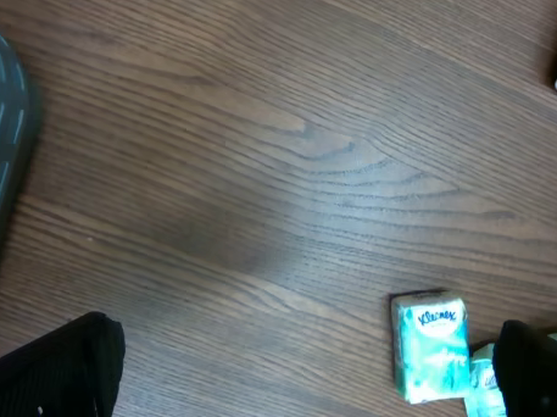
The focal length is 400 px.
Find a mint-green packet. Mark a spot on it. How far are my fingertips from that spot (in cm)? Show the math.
Where the fingertips would meet: pixel (301, 339), depth ≈ 9.5 cm
Mint-green packet: pixel (429, 313), depth ≈ 28.7 cm
Ahead = object depth - fingertip depth = 28.7 - 9.5 = 19.2 cm
Right of the fingertips ≈ 9.1 cm
Down from the fingertips ≈ 5.0 cm
Straight-line distance = sqrt(ahead^2 + right^2 + down^2) = sqrt(19.2^2 + 9.1^2 + 5.0^2) = 21.8 cm
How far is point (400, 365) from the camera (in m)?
0.298
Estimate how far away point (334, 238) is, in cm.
30.4
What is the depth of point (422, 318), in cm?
28.6
